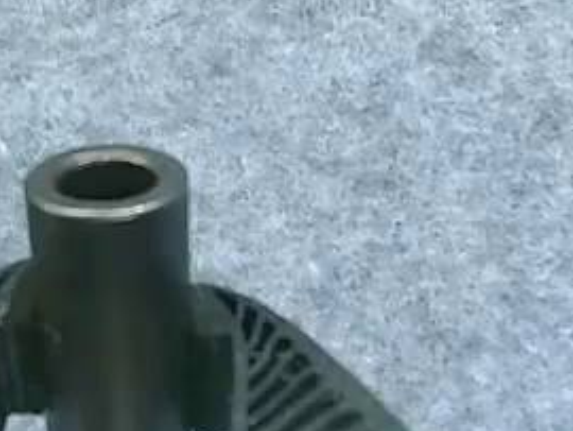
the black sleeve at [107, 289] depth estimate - 104 millimeters
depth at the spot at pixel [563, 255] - 171 millimeters
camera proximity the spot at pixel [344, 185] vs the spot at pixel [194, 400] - the spot at pixel [194, 400]
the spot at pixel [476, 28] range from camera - 181 millimeters
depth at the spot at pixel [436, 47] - 180 millimeters
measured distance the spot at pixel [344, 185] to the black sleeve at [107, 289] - 79 millimeters
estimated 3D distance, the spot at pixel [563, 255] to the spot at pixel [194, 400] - 81 millimeters
